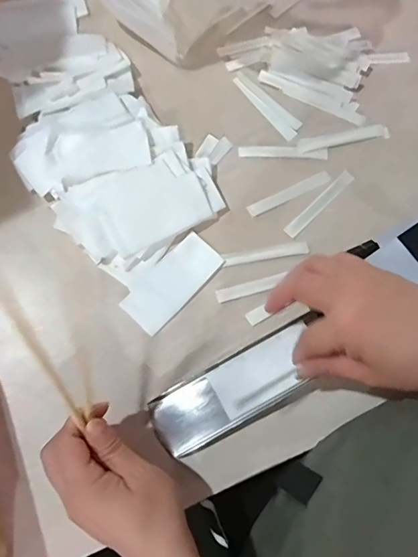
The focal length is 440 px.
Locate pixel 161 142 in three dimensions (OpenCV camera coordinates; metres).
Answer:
(-0.046, -0.132, 0.422)

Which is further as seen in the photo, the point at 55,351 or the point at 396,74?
the point at 396,74

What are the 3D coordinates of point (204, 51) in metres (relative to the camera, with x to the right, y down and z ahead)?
(-0.005, -0.245, 0.471)

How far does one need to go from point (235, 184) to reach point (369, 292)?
19.1 cm

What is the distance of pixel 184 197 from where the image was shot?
16.49 inches

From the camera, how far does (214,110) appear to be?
0.46 m

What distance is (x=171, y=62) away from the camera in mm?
472

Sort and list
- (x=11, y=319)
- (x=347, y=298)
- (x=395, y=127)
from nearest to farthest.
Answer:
(x=347, y=298) → (x=11, y=319) → (x=395, y=127)

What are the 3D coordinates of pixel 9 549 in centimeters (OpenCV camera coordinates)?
(-16.2, 22.0, 35.4)

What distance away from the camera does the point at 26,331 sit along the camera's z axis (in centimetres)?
40.3

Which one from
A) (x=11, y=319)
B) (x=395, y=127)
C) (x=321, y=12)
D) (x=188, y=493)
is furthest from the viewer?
(x=321, y=12)

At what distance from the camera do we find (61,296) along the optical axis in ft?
1.36

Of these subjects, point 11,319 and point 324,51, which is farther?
point 324,51

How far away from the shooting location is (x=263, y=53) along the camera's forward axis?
0.47 metres

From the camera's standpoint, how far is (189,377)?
0.38 metres

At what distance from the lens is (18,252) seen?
0.42 m

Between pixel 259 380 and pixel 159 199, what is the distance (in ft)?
0.63

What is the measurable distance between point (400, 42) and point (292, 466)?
0.46m

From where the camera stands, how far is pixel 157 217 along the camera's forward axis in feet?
1.36

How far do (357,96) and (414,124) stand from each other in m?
0.07

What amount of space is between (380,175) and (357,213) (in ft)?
0.17

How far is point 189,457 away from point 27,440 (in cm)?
14.3

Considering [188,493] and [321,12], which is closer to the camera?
[188,493]
